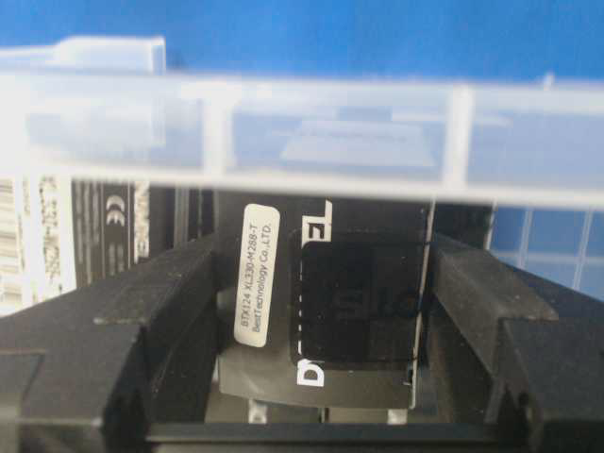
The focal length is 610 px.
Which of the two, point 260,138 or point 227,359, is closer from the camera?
point 260,138

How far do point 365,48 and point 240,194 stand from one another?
11.1 centimetres

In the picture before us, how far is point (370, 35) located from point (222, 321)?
127 millimetres

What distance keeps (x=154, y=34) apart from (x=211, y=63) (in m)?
0.023

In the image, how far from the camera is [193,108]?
8.4 centimetres

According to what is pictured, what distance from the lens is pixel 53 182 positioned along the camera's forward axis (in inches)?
5.85

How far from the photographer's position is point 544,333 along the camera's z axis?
91mm

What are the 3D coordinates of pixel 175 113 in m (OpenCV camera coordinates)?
(-0.017, -0.017, 0.084)

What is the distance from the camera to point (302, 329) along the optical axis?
13.8 centimetres

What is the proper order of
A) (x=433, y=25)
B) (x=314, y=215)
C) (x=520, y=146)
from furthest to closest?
(x=433, y=25) → (x=314, y=215) → (x=520, y=146)

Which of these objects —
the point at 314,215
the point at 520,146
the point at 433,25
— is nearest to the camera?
the point at 520,146

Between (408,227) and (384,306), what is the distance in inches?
0.71

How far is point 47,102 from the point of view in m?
0.086

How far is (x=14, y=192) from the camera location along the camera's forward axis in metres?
0.150

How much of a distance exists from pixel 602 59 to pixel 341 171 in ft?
0.555

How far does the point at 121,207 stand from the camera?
5.80 inches

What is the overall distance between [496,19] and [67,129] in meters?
0.178

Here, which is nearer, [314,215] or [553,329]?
[553,329]

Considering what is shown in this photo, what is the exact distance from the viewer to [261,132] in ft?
0.276

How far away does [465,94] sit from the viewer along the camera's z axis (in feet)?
0.261

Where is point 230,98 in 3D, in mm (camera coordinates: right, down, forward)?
(-9, -19, 83)

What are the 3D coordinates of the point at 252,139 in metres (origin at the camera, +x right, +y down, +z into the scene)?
(-0.006, -0.013, 0.084)

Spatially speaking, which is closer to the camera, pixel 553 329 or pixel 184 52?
pixel 553 329
